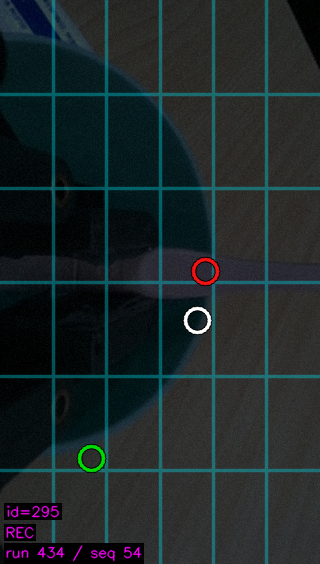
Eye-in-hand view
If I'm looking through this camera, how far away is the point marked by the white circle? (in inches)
3.6
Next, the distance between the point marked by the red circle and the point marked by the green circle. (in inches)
5.7
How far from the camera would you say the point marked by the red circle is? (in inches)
3.6
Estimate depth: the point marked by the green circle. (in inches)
7.9
